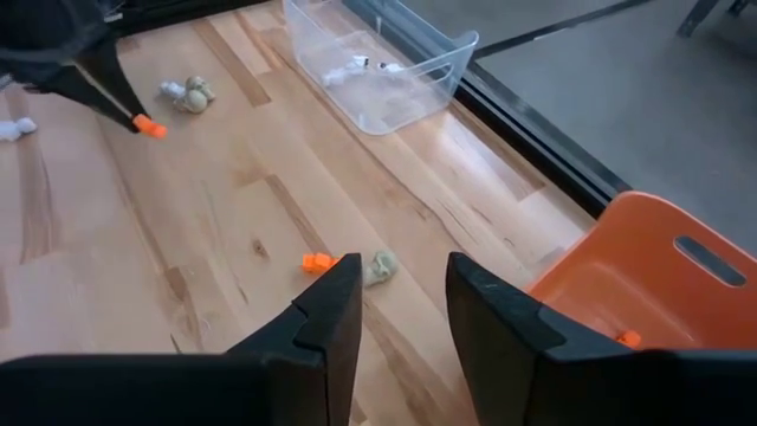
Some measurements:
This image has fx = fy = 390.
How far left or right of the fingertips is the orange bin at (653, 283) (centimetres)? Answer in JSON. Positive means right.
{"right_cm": 21}

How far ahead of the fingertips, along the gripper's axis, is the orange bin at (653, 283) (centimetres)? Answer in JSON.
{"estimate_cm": 17}

